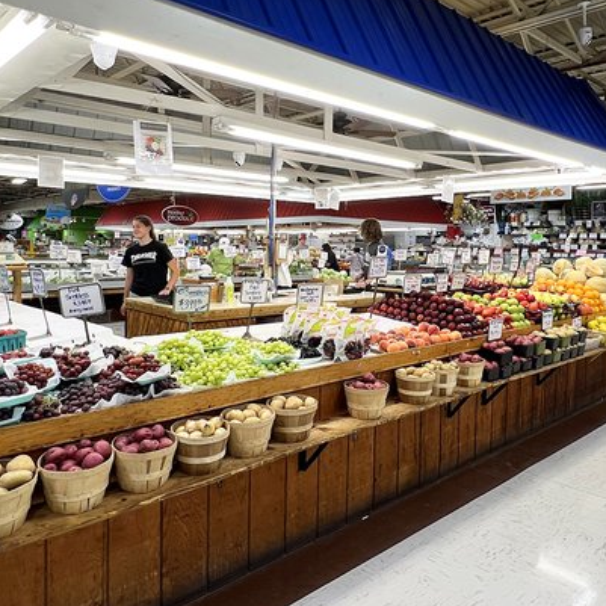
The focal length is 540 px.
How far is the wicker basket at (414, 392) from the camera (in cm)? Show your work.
Edges: (396, 389), (433, 389)
Real size ≈ 24.9 cm
Apparent size = 433 − 396 = 37 px
Depth = focal length × real size / apparent size = 540 × 24.9 / 37 = 363.4 cm
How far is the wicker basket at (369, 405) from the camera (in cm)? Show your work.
Edges: (344, 392), (388, 392)
Real size ≈ 27.2 cm
Apparent size = 388 − 344 = 44 px
Depth = focal length × real size / apparent size = 540 × 27.2 / 44 = 333.8 cm
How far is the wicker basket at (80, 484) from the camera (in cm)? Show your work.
Edges: (40, 478), (110, 478)
Real size ≈ 27.4 cm
Apparent size = 110 − 40 = 70 px
Depth = focal length × real size / apparent size = 540 × 27.4 / 70 = 211.4 cm
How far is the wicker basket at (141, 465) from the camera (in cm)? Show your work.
Edges: (114, 465), (173, 465)
Real size ≈ 25.0 cm
Apparent size = 173 − 114 = 59 px
Depth = focal length × real size / apparent size = 540 × 25.0 / 59 = 228.8 cm
